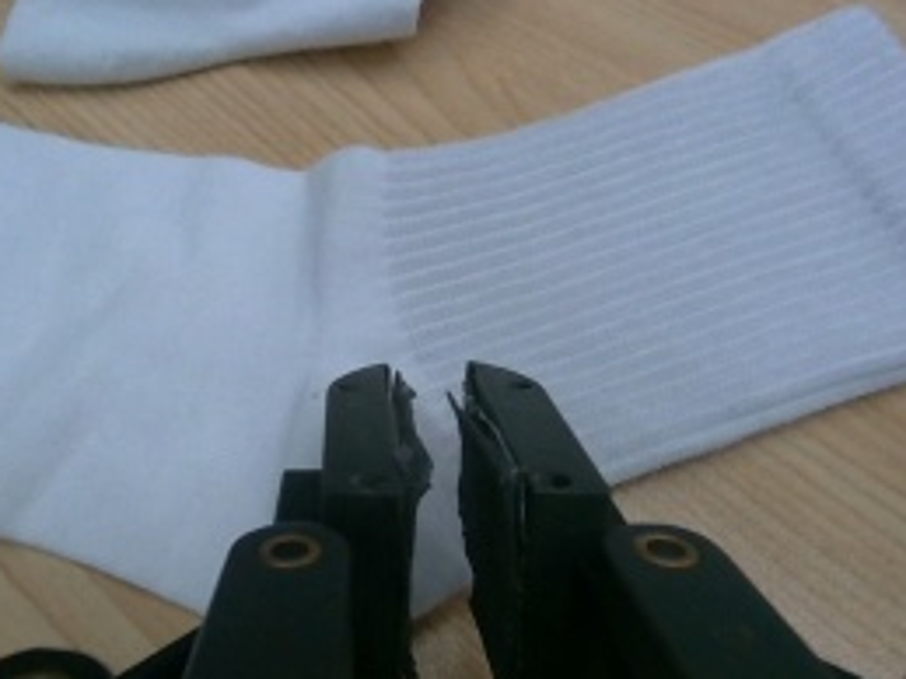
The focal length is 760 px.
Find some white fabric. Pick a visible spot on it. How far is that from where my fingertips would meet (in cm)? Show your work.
Where the fingertips would meet: at (422, 428), depth ≈ 11.2 cm
White fabric: at (110, 22), depth ≈ 16.2 cm
Ahead = object depth − fingertip depth = 16.2 − 11.2 = 5.0 cm
Right of the fingertips ≈ -6.3 cm
Down from the fingertips ≈ -8.4 cm
Total distance = √(ahead² + right² + down²) = √(5.0² + (-6.3)² + (-8.4)²) = 11.6 cm
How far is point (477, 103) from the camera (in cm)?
15.6
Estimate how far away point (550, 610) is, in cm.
7.4
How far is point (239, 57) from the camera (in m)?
0.166
